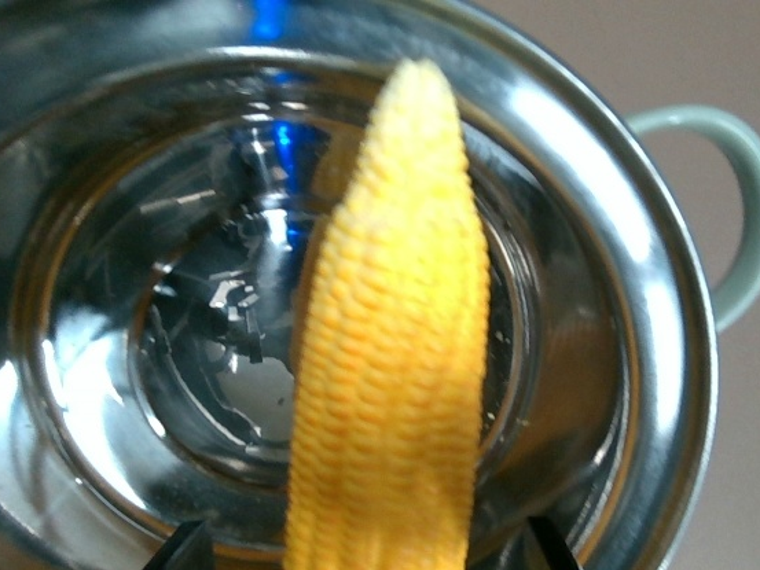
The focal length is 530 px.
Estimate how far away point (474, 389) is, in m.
0.149
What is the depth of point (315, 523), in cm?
15.2
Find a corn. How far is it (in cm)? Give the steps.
Position in the image: (390, 385)
Endpoints: (299, 355), (486, 367)
Span in pixels = √((486 − 299)² + (367 − 355)²) = 187 px
Real span ≈ 5.2 cm
Depth = focal length × real span ÷ span in pixels = 530 × 5.2 ÷ 187 = 14.7 cm
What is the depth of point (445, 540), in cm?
15.3
